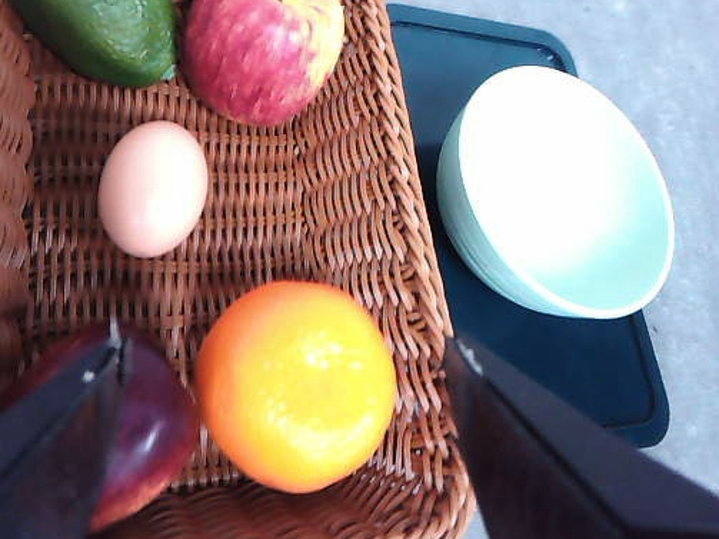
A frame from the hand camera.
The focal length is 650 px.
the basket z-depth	324 mm
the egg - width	43 mm
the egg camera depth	259 mm
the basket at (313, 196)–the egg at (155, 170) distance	93 mm
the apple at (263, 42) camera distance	269 mm
